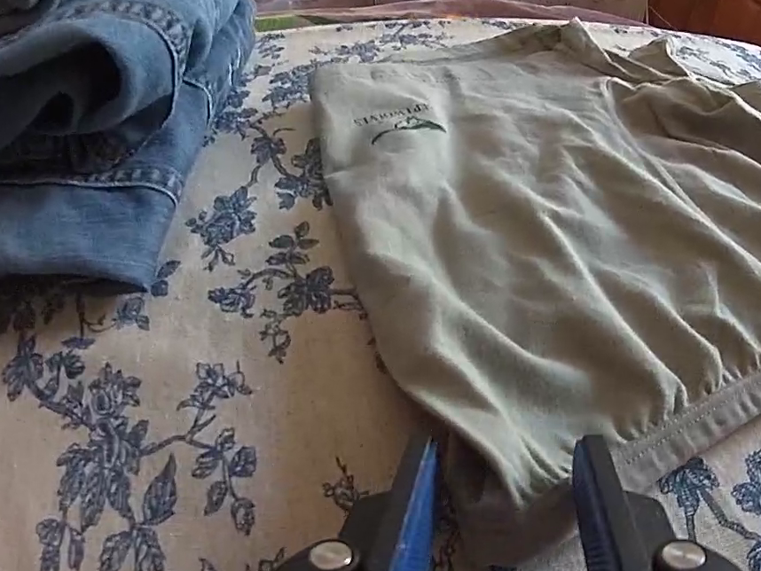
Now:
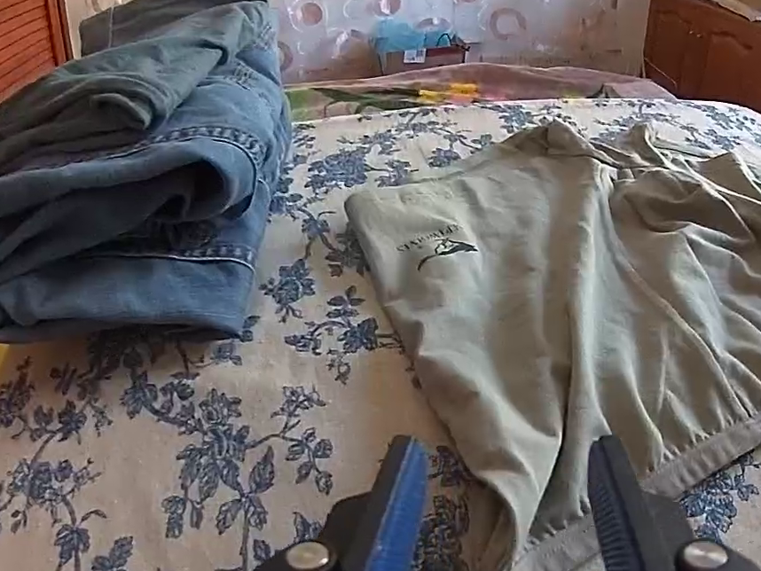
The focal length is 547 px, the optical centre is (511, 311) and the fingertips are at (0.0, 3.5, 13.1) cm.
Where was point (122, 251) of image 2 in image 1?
[14, 178]
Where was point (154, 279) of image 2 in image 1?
[43, 214]
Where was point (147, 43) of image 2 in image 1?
out of view
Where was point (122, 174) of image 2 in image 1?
out of view
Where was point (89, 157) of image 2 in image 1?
out of view
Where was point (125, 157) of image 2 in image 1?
[1, 46]
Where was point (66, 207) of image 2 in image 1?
out of view
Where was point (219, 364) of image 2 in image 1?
[121, 328]
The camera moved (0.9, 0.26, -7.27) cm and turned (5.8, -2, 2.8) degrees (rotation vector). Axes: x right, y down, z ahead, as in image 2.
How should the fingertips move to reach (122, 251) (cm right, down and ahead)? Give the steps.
Match in image 1: (14, 178)
Lens distortion: too large to triangulate
Depth: about 20.5 cm
Right of the camera: about -18.0 cm
Down from the camera: about -2.8 cm
From the fingertips = (right, down, depth) - fingertips = (-18.0, -2.8, 20.5) - (0.0, 3.5, 13.1) = (-18.0, -6.3, 7.4) cm
Would closing now pinch that exact spot? no
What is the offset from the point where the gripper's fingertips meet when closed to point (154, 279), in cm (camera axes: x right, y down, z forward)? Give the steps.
Match in image 1: (43, 214)
Lens distortion: too large to triangulate
Depth: about 21.2 cm
Right of the camera: about -16.4 cm
Down from the camera: about -1.5 cm
From the fingertips = (right, down, depth) - fingertips = (-16.4, -1.5, 21.2) - (0.0, 3.5, 13.1) = (-16.4, -5.0, 8.1) cm
Would closing now pinch that exact spot? no
